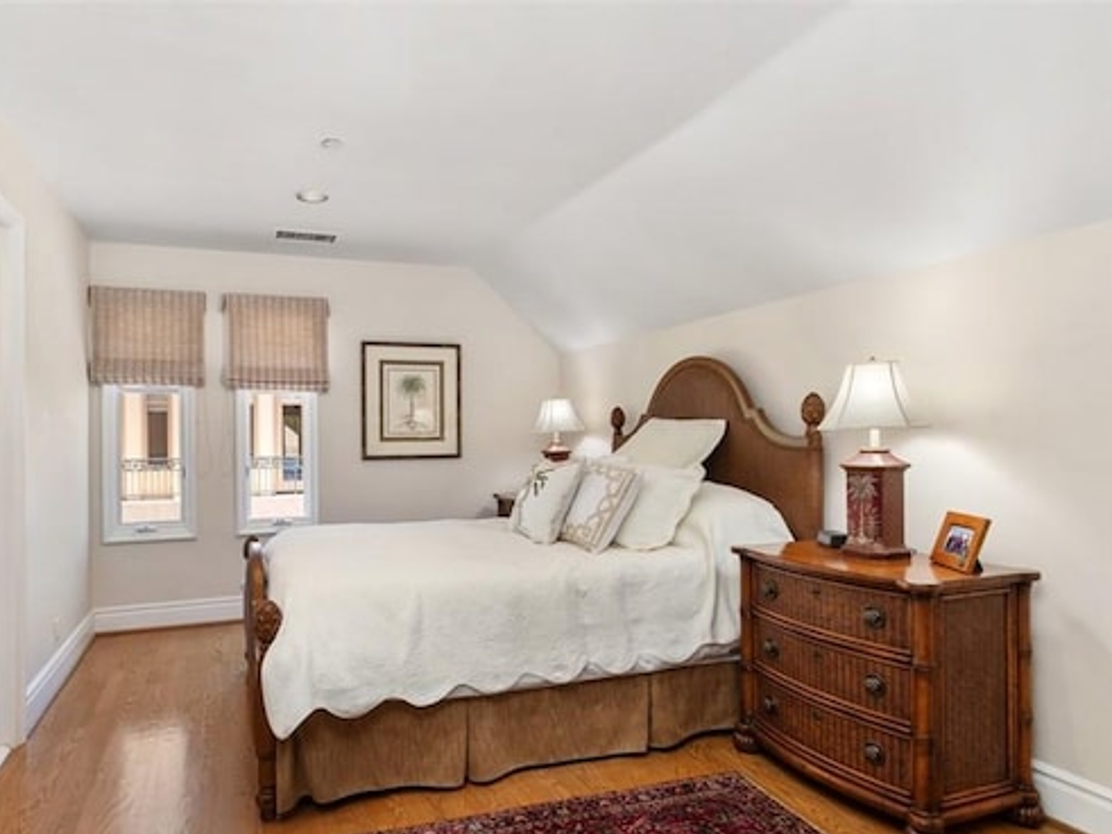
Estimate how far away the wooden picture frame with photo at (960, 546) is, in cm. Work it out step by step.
Edge pixels: (967, 512), (953, 571)
Actual size ≈ 19.3 cm
Size in the image = √((967 - 953)² + (571 - 512)²) = 61 px
Focal length ≈ 730 px
Distance = focal length · actual size / size in the image = 730 · 19.3 / 61 = 231.0 cm
